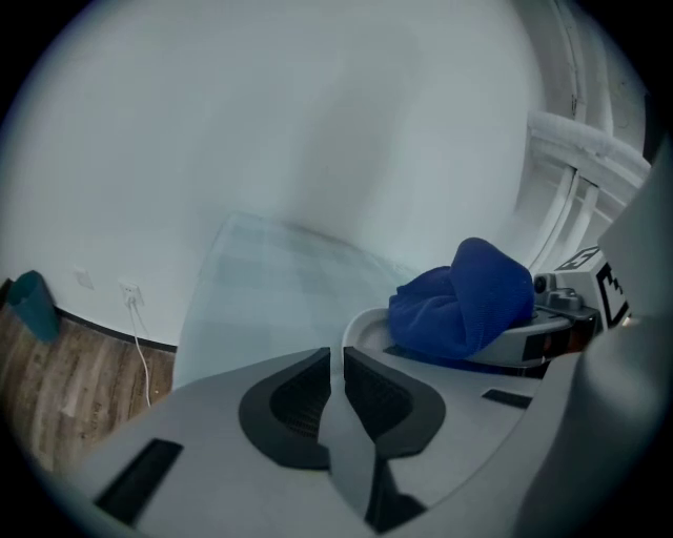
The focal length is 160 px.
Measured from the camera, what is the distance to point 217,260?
0.571ft

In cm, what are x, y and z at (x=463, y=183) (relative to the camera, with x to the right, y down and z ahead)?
(49.9, -34.6, 48.6)

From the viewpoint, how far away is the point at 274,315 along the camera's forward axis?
161mm

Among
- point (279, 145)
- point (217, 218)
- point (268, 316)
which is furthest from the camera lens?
point (217, 218)

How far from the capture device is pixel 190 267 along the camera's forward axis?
1.108 feet

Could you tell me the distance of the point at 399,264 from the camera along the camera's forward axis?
620 mm

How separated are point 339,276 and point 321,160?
0.27 m

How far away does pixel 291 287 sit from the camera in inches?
8.21

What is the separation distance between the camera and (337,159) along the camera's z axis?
1.071 feet

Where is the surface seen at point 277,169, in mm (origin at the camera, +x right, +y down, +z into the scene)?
(-131, -219, 299)

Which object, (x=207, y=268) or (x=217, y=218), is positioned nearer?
(x=207, y=268)

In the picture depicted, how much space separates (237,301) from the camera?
5.84 inches

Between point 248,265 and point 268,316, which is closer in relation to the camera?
point 268,316

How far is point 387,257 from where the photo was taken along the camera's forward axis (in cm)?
58.3

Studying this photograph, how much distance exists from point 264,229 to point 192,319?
226mm

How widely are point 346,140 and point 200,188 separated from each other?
0.34 meters

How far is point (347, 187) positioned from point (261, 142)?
225 millimetres
